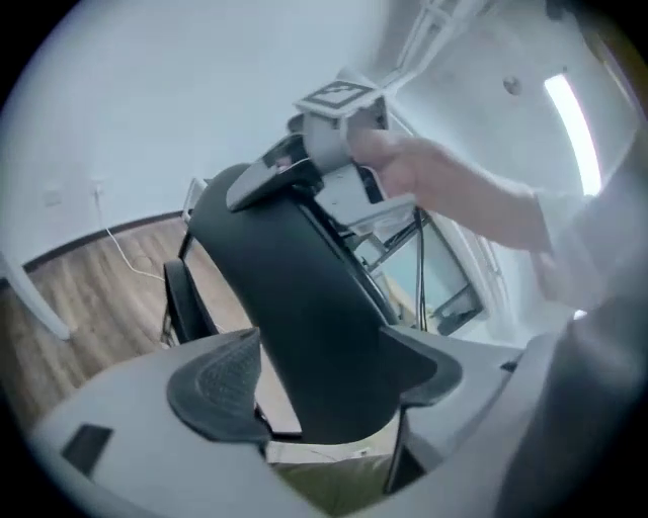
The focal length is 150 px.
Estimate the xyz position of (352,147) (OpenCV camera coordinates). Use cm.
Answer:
(2.6, -9.8, 11.7)

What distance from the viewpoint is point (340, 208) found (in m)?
0.120

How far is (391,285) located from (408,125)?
172.7 centimetres

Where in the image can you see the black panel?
[305,304]

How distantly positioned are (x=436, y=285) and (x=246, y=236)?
10.620 feet

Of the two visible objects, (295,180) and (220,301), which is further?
(220,301)

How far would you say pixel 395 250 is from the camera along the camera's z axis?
7.606 feet

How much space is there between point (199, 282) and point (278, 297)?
1.097 metres

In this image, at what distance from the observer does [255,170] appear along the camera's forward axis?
0.447 feet

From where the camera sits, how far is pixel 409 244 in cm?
226.1

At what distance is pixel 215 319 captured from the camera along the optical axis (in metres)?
0.813

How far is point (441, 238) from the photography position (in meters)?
2.205

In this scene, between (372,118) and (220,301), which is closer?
(372,118)

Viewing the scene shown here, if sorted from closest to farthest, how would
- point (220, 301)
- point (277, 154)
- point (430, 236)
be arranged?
point (277, 154) < point (220, 301) < point (430, 236)

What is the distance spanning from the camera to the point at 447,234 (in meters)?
2.072

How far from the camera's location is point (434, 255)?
2.300 m

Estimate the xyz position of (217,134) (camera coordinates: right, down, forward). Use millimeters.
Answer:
(-746, -869, 767)

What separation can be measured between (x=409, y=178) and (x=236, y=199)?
0.174 m
